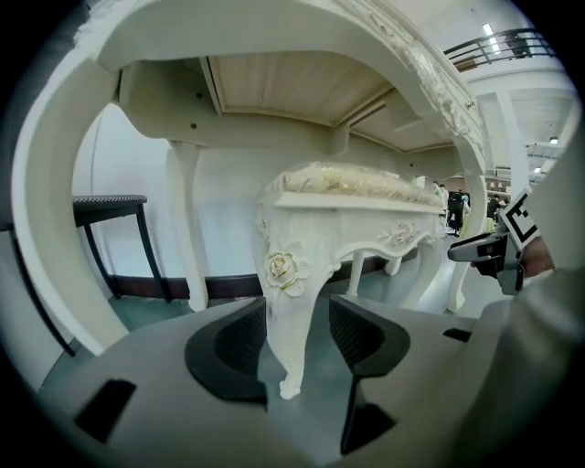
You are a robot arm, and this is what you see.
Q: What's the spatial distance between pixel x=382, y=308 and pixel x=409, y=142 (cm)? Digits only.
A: 58.7
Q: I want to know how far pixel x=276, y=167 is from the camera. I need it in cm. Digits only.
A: 40.5
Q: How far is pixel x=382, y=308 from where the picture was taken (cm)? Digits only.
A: 6.3
